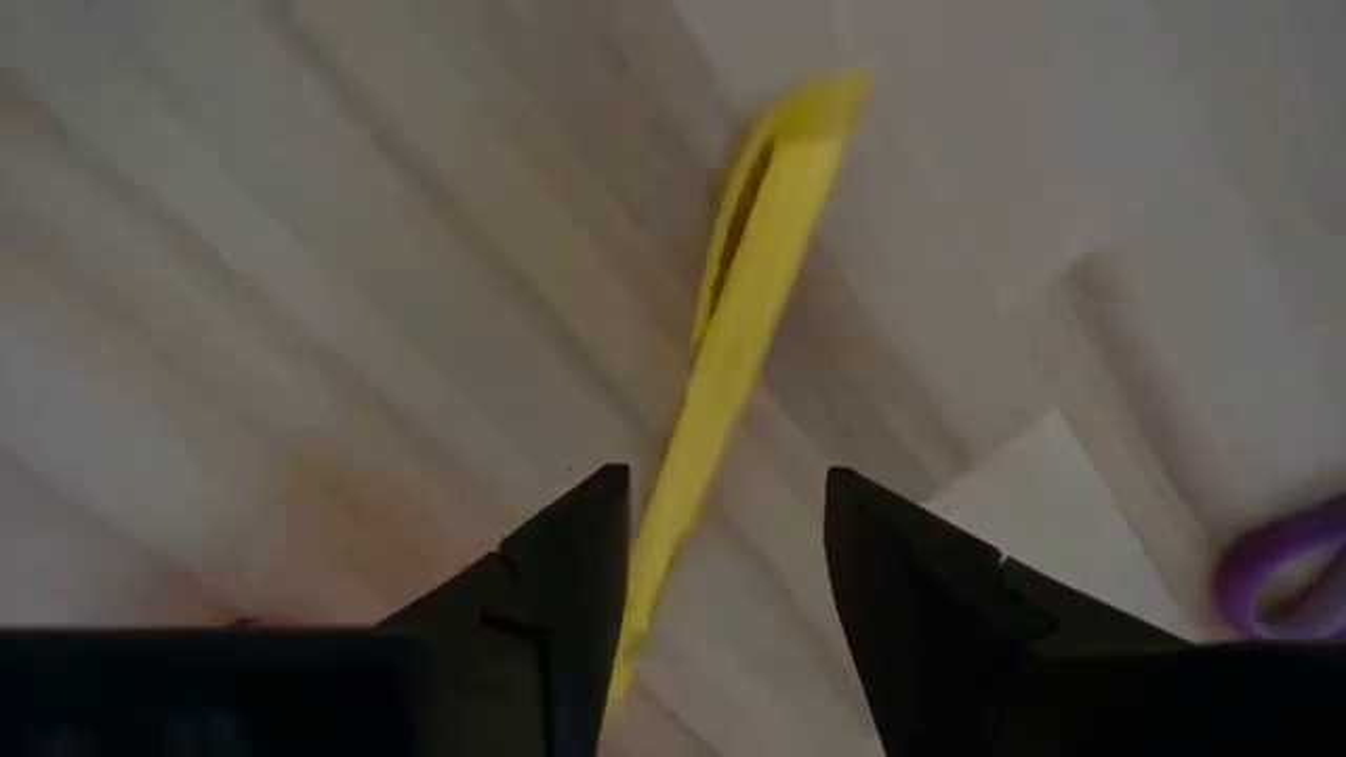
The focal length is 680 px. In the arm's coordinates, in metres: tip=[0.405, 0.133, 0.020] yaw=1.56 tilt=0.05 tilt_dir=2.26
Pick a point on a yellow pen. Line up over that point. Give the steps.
Yellow pen: pixel (741, 337)
Spot straight below the gripper: (724, 438)
Gap right in the image ≈ 0.003 m
Gap up in the image ≈ 0.020 m
Image right, in the arm's axes = (cos(yaw), sin(yaw)) = (cos(1.56), sin(1.56)) = (0.011, 1.000)
Image up, in the arm's axes = (-sin(yaw), cos(yaw)) = (-1.000, 0.011)
Move = gap right * image right + gap up * image up = 0.003 * (0.011, 1.000) + 0.020 * (-1.000, 0.011) = (-0.020, 0.003) m
New position = tip + move = (0.405, 0.133) + (-0.020, 0.003) = (0.385, 0.136) m
Length of the move = sqrt((-0.020)^2 + 0.003^2) = 0.02022 m
Lined up before moving (within 0.02 m)? 0.02022 >= 0.02, so no
